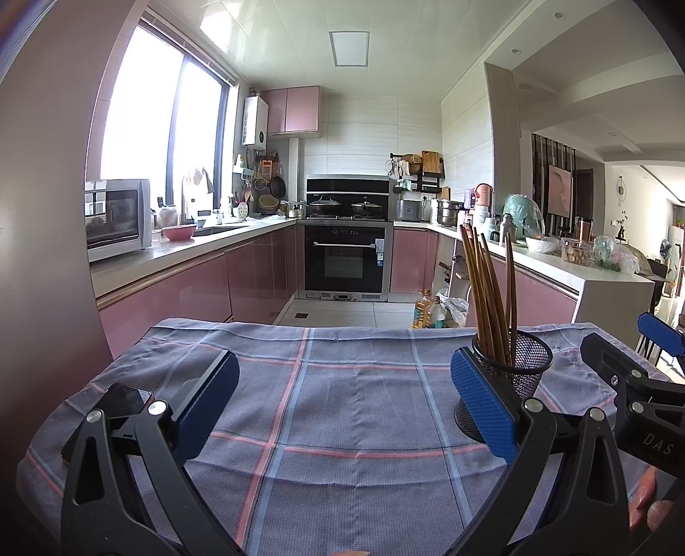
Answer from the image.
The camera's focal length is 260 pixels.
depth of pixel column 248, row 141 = 2.21 m
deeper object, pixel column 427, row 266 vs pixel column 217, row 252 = pixel column 427, row 266
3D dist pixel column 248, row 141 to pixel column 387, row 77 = 1.52 m
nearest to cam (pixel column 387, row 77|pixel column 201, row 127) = pixel column 201, row 127
